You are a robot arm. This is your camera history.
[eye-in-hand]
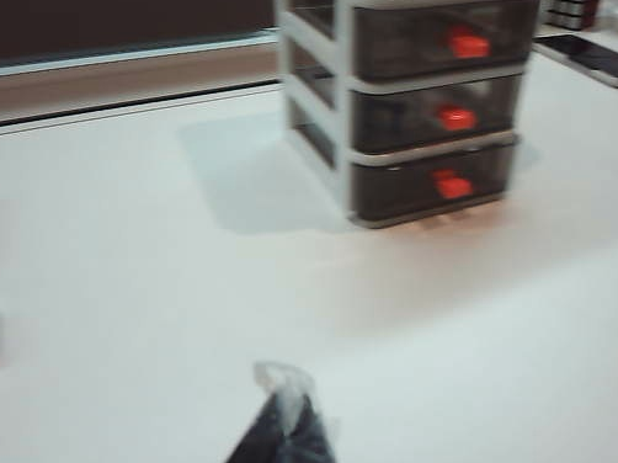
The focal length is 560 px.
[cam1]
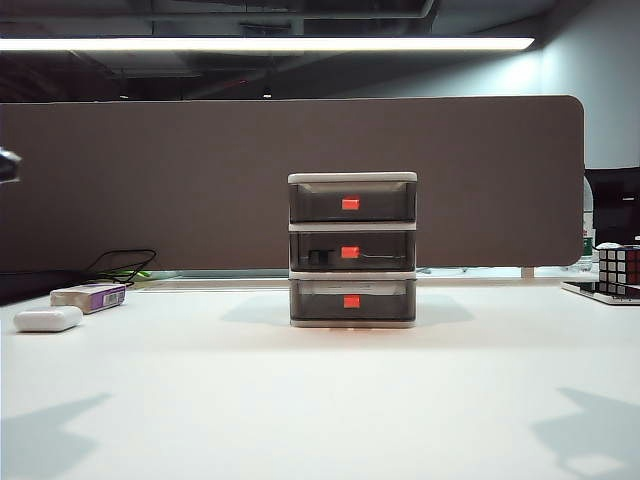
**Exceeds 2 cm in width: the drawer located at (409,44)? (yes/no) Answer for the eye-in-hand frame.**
Yes

